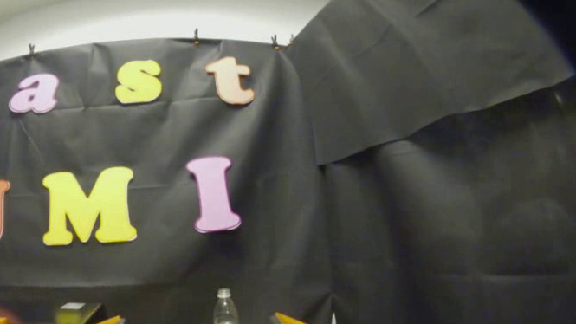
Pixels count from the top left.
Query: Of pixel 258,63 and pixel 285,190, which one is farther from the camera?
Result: Pixel 258,63
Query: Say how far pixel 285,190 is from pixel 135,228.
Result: 23.8 inches
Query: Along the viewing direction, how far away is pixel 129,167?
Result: 36.3 inches
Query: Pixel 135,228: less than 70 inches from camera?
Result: Yep
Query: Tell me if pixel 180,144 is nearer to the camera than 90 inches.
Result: Yep
